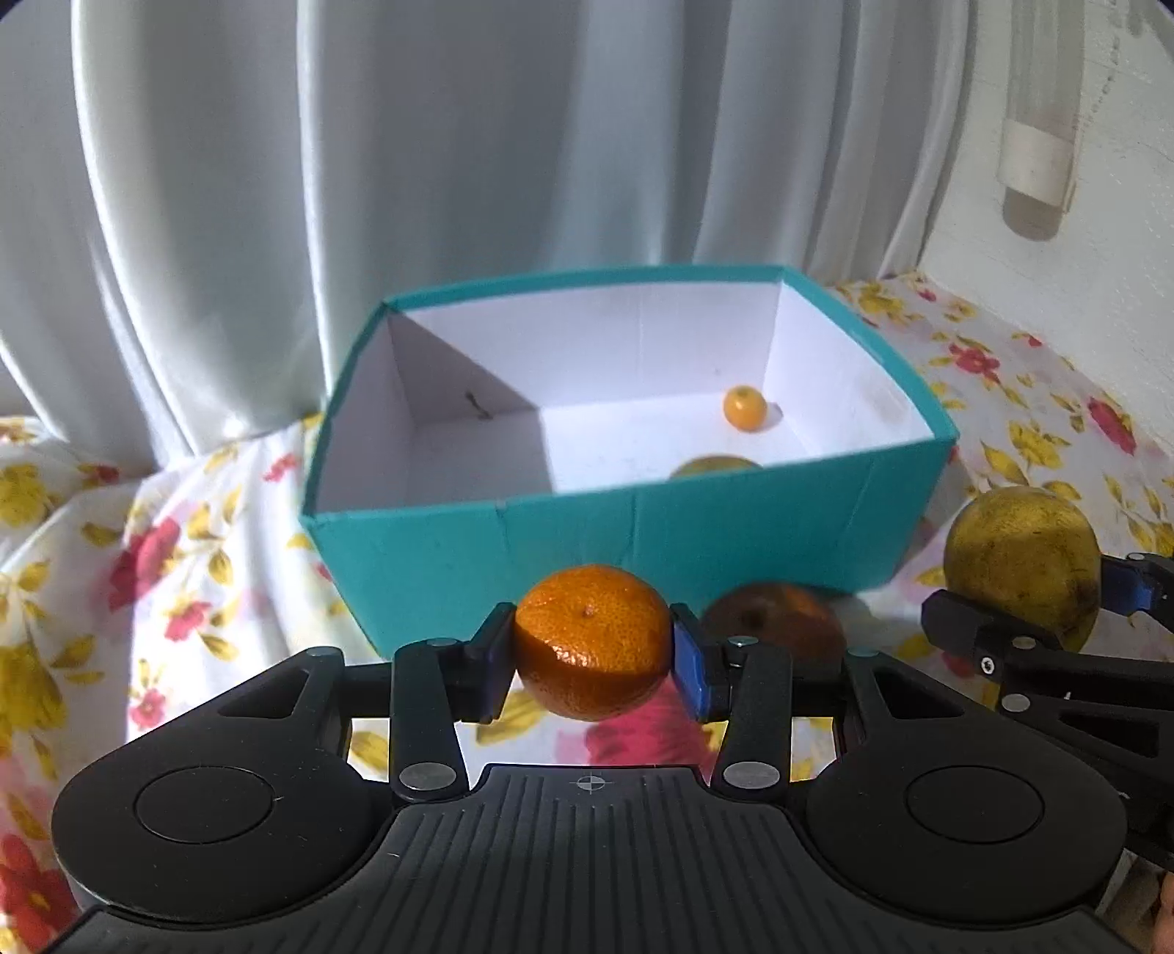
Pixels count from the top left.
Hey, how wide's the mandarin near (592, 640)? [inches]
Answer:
1.4 inches.
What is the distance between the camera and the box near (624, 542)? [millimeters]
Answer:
212 millimeters.
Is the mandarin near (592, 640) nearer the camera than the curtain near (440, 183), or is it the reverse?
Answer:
The mandarin.
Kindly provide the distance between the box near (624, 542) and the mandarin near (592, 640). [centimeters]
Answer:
9.4 centimeters.
